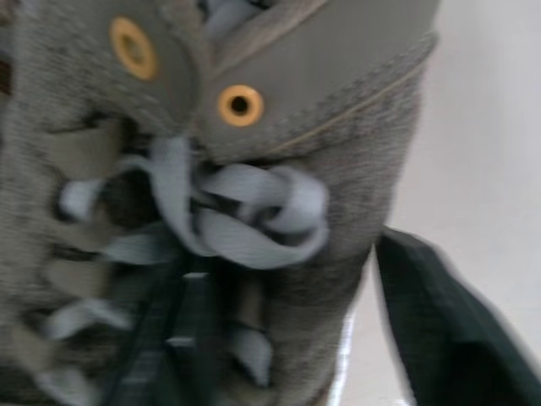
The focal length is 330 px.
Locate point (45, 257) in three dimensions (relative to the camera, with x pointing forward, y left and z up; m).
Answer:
(0.080, 0.055, -0.013)

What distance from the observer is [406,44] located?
0.205 ft

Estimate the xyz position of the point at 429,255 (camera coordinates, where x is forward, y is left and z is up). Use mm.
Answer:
(77, -38, -12)

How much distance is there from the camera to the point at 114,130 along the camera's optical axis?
0.213ft

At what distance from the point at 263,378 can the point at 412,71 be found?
0.263 feet

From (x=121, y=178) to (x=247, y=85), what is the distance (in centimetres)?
3.4

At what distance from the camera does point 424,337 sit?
0.223 ft

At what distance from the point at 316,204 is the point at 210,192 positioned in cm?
2.2

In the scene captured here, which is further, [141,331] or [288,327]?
[288,327]

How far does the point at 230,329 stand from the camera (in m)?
0.08

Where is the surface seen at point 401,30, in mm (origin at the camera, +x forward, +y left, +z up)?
(61, -25, 33)

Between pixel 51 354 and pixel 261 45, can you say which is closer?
pixel 261 45

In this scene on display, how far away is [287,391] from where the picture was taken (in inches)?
3.65

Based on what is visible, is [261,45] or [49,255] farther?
[49,255]

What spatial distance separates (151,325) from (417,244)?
6.3 cm

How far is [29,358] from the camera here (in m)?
0.09

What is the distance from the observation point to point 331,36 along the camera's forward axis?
59 mm

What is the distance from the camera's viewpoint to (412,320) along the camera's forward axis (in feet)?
0.24

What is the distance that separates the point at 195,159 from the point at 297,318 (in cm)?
4.9

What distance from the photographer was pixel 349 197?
77 millimetres
